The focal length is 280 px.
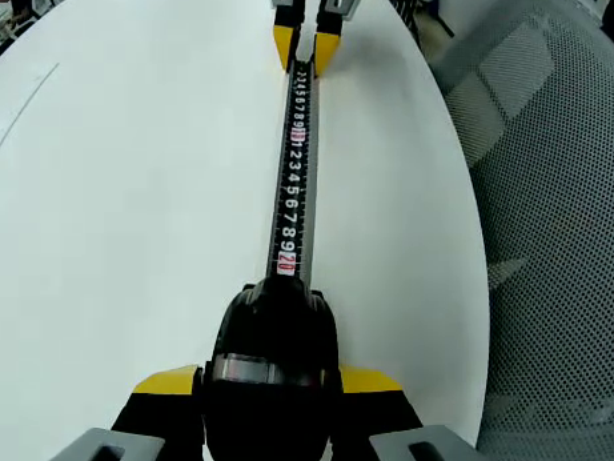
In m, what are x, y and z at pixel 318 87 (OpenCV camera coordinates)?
(0.014, -0.139, 0.251)

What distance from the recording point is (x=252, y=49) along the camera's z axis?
10.87 inches

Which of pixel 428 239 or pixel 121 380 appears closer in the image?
pixel 121 380

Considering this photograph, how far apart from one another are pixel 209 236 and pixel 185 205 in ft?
0.11

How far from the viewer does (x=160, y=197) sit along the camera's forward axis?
7.64 inches

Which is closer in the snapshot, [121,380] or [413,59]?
[121,380]

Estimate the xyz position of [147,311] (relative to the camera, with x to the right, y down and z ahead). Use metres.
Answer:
(-0.105, 0.054, 0.161)

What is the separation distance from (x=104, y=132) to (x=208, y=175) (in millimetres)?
141

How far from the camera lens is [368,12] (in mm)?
345

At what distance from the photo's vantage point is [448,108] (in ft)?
0.90

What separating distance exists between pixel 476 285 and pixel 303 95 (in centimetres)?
21.5

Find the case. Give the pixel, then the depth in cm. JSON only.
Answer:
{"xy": [271, 325], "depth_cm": 9.1}

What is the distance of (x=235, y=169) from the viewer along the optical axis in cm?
20.7

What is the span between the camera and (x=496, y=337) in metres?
0.18

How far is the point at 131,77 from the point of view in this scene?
25.6cm

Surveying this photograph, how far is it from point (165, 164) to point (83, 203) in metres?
0.09

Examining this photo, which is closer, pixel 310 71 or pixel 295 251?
pixel 295 251

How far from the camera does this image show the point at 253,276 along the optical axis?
176 millimetres
